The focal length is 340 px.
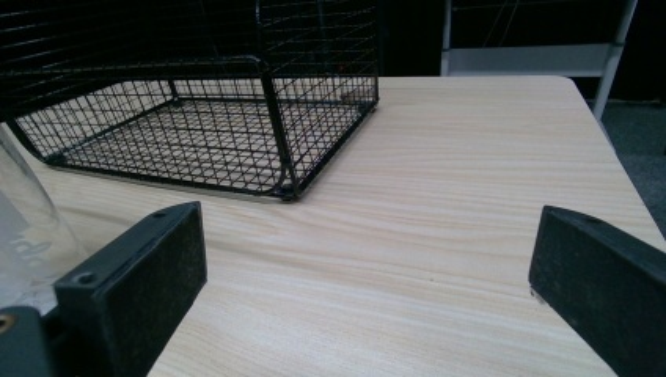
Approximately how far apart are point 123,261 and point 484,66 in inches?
81.89

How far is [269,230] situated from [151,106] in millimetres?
426

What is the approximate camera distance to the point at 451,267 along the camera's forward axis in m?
0.184

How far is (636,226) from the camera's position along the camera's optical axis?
0.194m

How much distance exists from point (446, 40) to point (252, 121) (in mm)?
1741

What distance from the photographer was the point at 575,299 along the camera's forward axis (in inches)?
3.07

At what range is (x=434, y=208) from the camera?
0.230 m

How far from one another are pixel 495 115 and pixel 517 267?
217 mm

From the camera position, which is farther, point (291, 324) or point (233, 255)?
point (233, 255)

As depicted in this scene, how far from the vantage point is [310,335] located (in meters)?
0.160

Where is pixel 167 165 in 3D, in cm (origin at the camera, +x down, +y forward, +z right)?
(-2.2, 32.7, -15.9)

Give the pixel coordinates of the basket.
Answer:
(195, 118)

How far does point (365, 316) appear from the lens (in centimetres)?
16.5

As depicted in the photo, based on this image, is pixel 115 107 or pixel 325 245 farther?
pixel 115 107

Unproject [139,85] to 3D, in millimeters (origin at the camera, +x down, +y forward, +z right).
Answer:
(-205, 677, -386)

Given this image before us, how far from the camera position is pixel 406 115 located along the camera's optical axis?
1.228 ft

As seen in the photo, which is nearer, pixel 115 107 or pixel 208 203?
pixel 208 203

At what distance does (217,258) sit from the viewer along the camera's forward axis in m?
0.212
